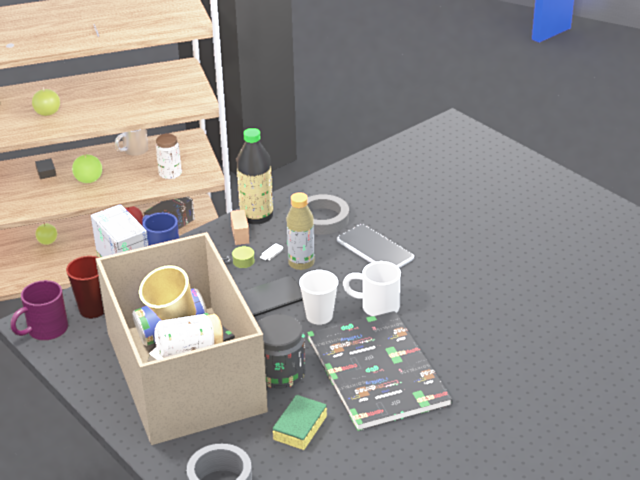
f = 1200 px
1. Judge whether the phone at <272, 295> lies more than 500 cm away from the camera. (Y/N)
N.
2. What's the depth to the sponge at <299, 422>? Tell me briefly.
Estimated at 195 cm.
3. Tell me the distance from the viewpoint to the book at <378, 370>. Answer in a sentence.
The camera is 207 cm from the book at <378, 370>.
4. How far away does the cup at <167, 292> sit from the point where this was shot? Tell me briefly.
202 cm or so.
5. Distance of pixel <243, 202> from the lens? Answer in a sentence.
Pixel <243, 202> sits about 243 cm away.
6. Is pixel <48, 323> more than 440 cm from where the picture was taken? (Y/N)
N.
7. How far off is pixel <185, 261> from whoever took this picture? Tell me briefly.
About 215 cm from the camera.
8. need distance the cup at <167, 292> to pixel <48, 253>
Tell me briefly.
Around 153 cm.
